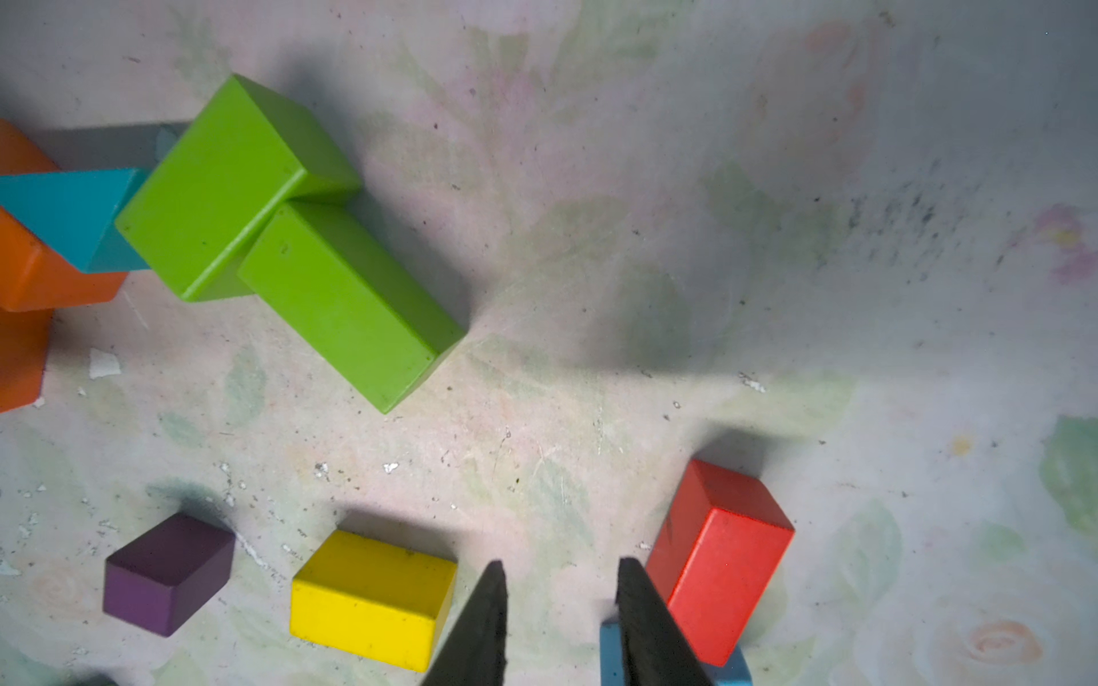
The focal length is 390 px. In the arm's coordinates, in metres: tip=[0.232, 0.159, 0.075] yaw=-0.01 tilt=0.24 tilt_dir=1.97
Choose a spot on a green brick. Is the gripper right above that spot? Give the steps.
Green brick: at (253, 155)
Spot straight below the gripper: (568, 443)
Offset right in the picture ≈ -0.089 m
Offset up in the picture ≈ 0.095 m
Picture right, in the arm's axes = (cos(yaw), sin(yaw)) = (cos(-0.01), sin(-0.01)) = (1.000, -0.010)
Picture up, in the arm's axes = (-sin(yaw), cos(yaw)) = (0.010, 1.000)
Move = offset right × picture right + offset up × picture up = -0.089 × (1.000, -0.010) + 0.095 × (0.010, 1.000) = (-0.088, 0.096) m
Goal = tip + move = (0.232, 0.159) + (-0.088, 0.096) = (0.144, 0.255) m
Distance to move = √((-0.088)² + 0.096²) = 0.130 m
Lined up (within 0.02 m)? 0.130 ≥ 0.02, so no
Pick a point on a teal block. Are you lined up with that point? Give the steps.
Teal block: at (93, 246)
Spot straight below the gripper: (568, 443)
Offset right in the picture ≈ -0.148 m
Offset up in the picture ≈ 0.072 m
Picture right, in the arm's axes = (cos(yaw), sin(yaw)) = (cos(-0.01), sin(-0.01)) = (1.000, -0.010)
Picture up, in the arm's axes = (-sin(yaw), cos(yaw)) = (0.010, 1.000)
Move = offset right × picture right + offset up × picture up = -0.148 × (1.000, -0.010) + 0.072 × (0.010, 1.000) = (-0.147, 0.073) m
Goal = tip + move = (0.232, 0.159) + (-0.147, 0.073) = (0.085, 0.232) m
Distance to move = √((-0.147)² + 0.073²) = 0.164 m
Lined up (within 0.02 m)? 0.164 ≥ 0.02, so no
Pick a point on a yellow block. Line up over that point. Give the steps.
Yellow block: at (372, 594)
Spot straight below the gripper: (568, 443)
Offset right in the picture ≈ -0.076 m
Offset up in the picture ≈ -0.053 m
Picture right, in the arm's axes = (cos(yaw), sin(yaw)) = (cos(-0.01), sin(-0.01)) = (1.000, -0.010)
Picture up, in the arm's axes = (-sin(yaw), cos(yaw)) = (0.010, 1.000)
Move = offset right × picture right + offset up × picture up = -0.076 × (1.000, -0.010) + (-0.053) × (0.010, 1.000) = (-0.077, -0.052) m
Goal = tip + move = (0.232, 0.159) + (-0.077, -0.052) = (0.155, 0.107) m
Distance to move = √((-0.077)² + (-0.052)²) = 0.093 m
Lined up before moving (within 0.02 m)? 0.093 ≥ 0.02, so no
